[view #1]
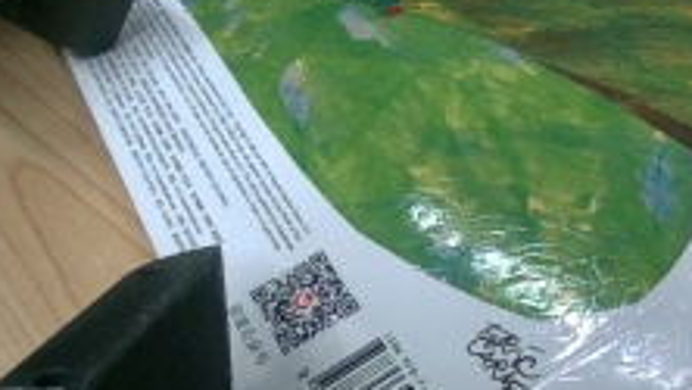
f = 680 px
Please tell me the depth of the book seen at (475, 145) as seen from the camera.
4.5 inches
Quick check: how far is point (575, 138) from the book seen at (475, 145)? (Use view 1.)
0.7 inches
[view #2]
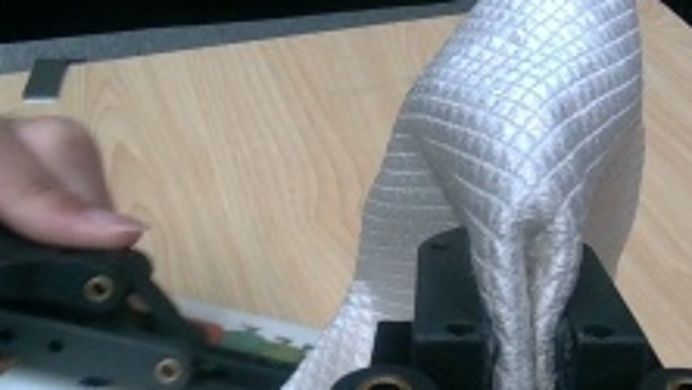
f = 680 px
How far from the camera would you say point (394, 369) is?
2.8 inches
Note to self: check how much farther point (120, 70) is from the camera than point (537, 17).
16.1 inches
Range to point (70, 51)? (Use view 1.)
6.9 inches
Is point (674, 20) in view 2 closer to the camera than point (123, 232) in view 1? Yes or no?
no
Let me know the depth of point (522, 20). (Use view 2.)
3.8 inches
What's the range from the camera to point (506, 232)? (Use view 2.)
3.3 inches
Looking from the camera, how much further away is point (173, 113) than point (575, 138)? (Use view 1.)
1.5 inches
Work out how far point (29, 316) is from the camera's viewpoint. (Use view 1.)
5.6 inches
